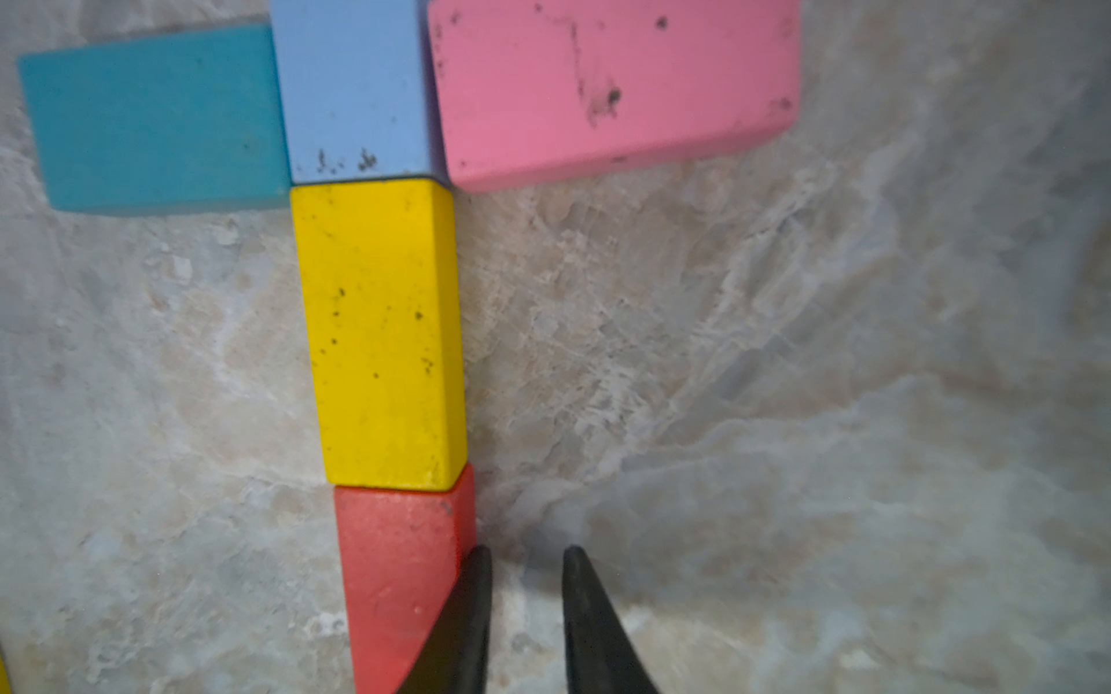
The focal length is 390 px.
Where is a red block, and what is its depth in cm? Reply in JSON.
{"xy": [407, 533], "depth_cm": 8.7}
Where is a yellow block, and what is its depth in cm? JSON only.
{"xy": [376, 232], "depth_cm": 7.7}
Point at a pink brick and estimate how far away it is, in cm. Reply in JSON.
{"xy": [580, 88], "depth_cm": 6.7}
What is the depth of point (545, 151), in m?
0.070
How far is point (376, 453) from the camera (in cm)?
8.5
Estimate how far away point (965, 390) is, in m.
0.081
